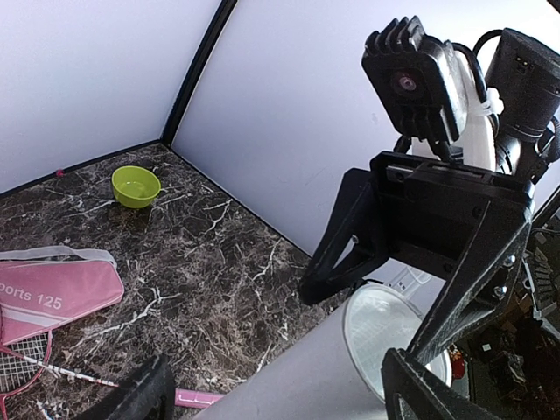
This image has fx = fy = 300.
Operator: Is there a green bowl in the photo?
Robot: Yes, there is a green bowl.
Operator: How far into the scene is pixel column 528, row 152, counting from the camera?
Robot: 18.1 centimetres
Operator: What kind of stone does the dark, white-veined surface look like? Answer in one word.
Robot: Marble
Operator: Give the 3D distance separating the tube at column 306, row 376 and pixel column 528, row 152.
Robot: 23.9 centimetres
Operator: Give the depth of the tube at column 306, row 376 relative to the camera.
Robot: 11.7 centimetres
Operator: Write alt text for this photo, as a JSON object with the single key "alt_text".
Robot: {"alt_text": "A black robot gripper with a camera above it reaches around the end of a white cylinder, with a pink bag, part of a racket and a green bowl on a dark veined surface."}
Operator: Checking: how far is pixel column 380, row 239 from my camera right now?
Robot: 17.8 centimetres
